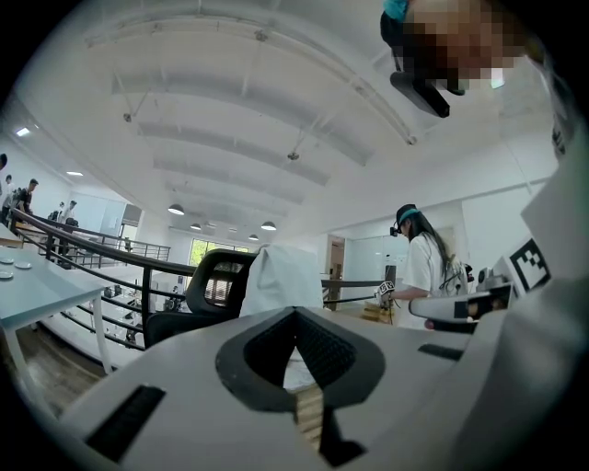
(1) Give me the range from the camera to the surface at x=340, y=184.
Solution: 364.6cm.
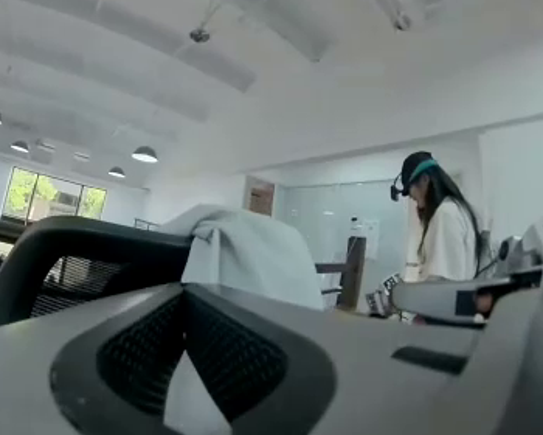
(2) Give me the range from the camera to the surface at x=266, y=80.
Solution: 370.6cm.
